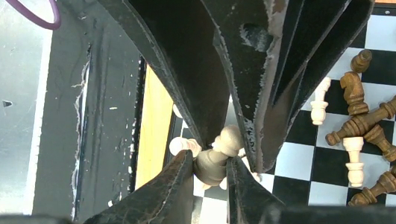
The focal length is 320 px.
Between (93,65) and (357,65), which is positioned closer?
(357,65)

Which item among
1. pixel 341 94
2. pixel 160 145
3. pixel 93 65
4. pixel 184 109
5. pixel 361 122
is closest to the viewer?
pixel 184 109

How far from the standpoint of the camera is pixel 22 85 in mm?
402

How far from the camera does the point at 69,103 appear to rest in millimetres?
379

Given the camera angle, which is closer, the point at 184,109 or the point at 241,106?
the point at 241,106

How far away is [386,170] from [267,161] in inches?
7.43

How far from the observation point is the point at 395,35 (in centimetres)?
27.6

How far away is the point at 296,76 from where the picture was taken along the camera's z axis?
110 millimetres

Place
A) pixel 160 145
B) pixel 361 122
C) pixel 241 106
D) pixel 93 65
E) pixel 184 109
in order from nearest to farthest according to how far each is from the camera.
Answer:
pixel 241 106 → pixel 184 109 → pixel 361 122 → pixel 160 145 → pixel 93 65

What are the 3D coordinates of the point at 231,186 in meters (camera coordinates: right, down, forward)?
(0.010, 0.023, 0.099)

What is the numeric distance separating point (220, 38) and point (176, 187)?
4.7 centimetres

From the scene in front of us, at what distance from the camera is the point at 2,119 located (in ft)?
1.325

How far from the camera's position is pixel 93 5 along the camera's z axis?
15.23 inches

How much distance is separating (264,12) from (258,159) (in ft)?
0.236

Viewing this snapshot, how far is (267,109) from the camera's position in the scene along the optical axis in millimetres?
110

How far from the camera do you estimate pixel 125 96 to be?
364mm

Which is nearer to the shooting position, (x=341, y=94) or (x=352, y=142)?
(x=352, y=142)

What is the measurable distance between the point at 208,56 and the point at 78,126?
28.0cm

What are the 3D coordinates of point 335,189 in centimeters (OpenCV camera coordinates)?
(12.1, 6.8, 27.1)

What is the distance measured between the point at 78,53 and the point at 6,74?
0.102 meters

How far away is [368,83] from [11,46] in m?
0.413

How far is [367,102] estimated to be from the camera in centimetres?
27.4

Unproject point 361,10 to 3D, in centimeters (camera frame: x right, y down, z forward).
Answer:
(5.8, -3.6, 11.1)
